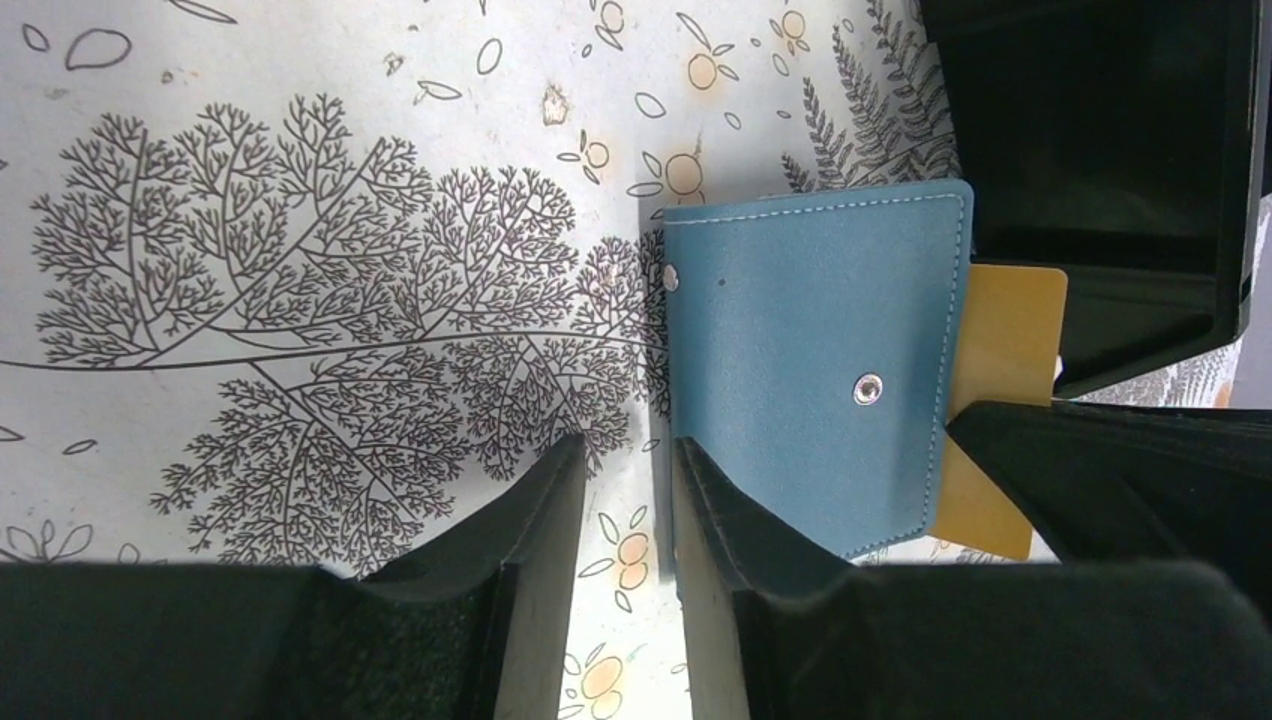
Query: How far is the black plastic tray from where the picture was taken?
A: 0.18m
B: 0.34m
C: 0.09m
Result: A
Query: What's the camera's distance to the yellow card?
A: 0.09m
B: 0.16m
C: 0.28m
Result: B
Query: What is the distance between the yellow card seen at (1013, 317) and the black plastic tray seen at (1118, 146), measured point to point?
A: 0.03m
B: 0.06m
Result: B
